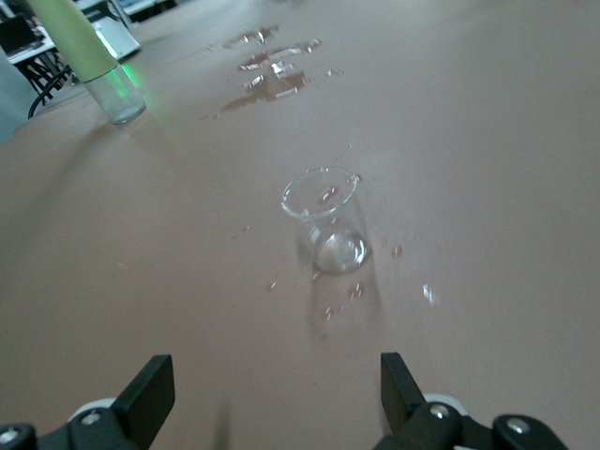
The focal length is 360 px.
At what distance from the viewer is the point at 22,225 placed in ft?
1.61

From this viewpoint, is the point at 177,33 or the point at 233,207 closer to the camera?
the point at 233,207

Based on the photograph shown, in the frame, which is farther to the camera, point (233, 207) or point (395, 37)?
point (395, 37)

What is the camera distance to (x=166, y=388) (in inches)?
5.61

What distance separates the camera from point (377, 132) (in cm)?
37.1

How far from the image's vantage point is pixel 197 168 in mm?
443

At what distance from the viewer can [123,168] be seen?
1.695 feet

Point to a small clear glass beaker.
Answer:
[322,220]

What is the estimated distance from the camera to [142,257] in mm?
351

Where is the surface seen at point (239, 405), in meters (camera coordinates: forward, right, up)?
(0.216, -0.038, -0.107)

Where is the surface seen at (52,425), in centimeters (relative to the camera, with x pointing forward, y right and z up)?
(24.8, -17.2, -13.7)

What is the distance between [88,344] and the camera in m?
0.29

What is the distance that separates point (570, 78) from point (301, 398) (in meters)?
0.36

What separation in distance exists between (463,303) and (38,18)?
706mm

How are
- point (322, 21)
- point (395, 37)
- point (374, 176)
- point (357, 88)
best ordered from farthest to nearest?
point (322, 21), point (395, 37), point (357, 88), point (374, 176)

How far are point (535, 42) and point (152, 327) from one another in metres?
0.48

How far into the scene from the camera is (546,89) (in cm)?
33.3

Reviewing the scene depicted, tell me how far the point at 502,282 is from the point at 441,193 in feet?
0.29
